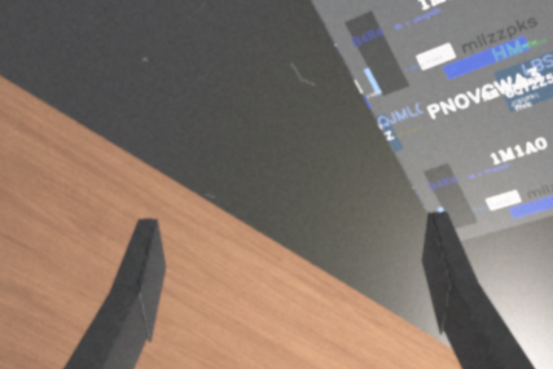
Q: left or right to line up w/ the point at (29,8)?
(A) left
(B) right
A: (A)
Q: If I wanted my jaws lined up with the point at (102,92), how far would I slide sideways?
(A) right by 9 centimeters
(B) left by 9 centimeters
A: (B)
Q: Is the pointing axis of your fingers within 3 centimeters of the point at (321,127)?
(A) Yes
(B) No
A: (B)
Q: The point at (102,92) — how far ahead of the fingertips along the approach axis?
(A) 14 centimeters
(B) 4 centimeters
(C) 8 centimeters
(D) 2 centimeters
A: (A)
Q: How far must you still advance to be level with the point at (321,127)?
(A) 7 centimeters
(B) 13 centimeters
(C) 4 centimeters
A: (B)
